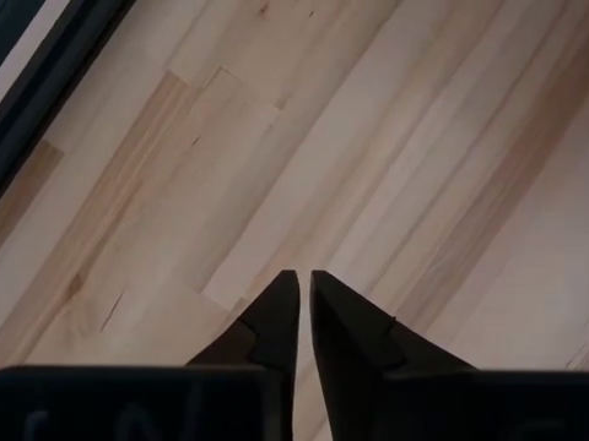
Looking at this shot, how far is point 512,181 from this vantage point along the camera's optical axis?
0.276 meters

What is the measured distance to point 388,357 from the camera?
62 millimetres

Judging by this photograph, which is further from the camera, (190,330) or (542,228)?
(542,228)

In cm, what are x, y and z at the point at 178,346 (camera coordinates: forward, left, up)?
(24.8, 7.4, -8.0)

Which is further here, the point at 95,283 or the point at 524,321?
the point at 524,321

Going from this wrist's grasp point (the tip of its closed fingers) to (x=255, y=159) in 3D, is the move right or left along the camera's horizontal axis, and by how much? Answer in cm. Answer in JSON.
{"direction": "left", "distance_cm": 2.9}

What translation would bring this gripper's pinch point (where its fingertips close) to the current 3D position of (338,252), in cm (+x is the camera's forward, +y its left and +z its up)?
(15.1, -2.4, -0.1)

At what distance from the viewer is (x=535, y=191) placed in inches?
10.99

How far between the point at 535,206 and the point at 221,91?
224 millimetres

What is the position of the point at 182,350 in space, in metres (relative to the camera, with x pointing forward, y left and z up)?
(0.249, 0.072, -0.083)

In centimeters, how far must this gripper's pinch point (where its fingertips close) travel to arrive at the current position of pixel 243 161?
15.5

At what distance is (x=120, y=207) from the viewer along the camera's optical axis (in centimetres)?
23.9

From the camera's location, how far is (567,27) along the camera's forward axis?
0.276m

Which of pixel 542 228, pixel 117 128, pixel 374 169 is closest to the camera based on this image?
pixel 117 128

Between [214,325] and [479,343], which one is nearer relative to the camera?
[214,325]

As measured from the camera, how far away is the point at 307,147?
254mm

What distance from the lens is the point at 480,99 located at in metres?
0.270

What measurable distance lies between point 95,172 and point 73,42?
0.243ft

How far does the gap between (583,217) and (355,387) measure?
28.9cm

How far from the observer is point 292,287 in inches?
3.65

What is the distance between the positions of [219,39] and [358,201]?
13.4cm

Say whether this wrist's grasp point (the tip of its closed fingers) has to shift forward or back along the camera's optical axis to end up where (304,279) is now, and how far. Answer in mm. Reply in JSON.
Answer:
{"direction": "forward", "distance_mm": 149}

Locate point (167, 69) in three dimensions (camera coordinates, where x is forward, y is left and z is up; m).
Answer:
(0.240, 0.078, 0.093)

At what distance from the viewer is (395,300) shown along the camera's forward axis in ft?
0.881

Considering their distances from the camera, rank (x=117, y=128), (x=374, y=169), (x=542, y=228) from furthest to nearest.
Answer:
(x=542, y=228) > (x=374, y=169) > (x=117, y=128)

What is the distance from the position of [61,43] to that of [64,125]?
0.152ft

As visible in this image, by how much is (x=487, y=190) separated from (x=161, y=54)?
22.9 cm
